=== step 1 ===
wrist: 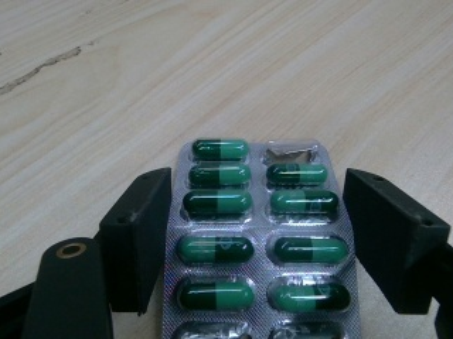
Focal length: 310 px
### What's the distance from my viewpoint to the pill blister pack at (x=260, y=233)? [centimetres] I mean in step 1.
8.4

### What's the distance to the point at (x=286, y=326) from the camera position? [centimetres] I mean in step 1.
7.6

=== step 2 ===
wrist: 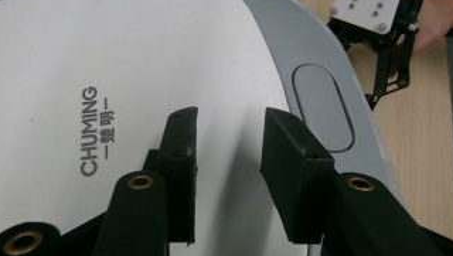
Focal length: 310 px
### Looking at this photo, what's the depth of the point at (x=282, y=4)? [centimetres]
15.5

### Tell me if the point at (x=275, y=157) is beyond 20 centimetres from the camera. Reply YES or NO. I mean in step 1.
NO

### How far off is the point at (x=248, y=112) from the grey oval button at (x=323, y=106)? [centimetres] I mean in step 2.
3.2

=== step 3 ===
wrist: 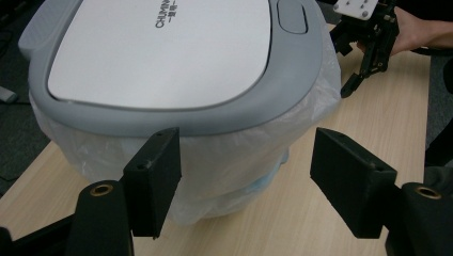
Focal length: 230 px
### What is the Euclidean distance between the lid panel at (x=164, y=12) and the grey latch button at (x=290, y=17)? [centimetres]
9.3

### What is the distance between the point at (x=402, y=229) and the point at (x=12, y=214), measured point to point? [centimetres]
49.9

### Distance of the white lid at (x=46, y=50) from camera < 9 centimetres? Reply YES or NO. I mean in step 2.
NO

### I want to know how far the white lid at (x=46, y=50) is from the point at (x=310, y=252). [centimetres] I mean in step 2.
13.4

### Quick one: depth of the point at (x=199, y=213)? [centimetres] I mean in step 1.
8.6

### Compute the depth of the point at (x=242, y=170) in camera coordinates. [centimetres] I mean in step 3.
17.2

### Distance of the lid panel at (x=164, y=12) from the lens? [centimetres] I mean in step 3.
17.2

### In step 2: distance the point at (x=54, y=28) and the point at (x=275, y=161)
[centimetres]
11.9

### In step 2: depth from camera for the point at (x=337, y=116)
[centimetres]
13.1

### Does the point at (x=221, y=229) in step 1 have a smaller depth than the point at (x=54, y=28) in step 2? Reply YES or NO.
YES

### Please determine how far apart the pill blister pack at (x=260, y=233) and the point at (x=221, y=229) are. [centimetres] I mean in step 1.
1.1

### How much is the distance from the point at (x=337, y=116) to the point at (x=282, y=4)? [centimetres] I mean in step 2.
6.5

